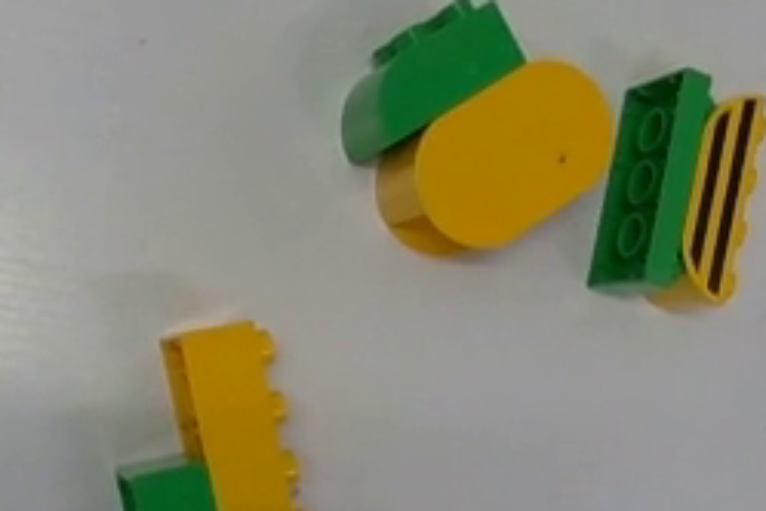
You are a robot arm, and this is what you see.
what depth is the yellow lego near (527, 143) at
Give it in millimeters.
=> The yellow lego near (527, 143) sits about 327 mm away.
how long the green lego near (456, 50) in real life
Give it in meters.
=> It comes to about 0.051 m.
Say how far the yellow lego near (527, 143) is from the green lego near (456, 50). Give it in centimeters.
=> Best guess: 3.1 cm.
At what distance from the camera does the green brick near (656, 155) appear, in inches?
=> It's about 13.9 in away.
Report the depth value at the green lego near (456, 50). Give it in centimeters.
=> Maybe 31.9 cm.
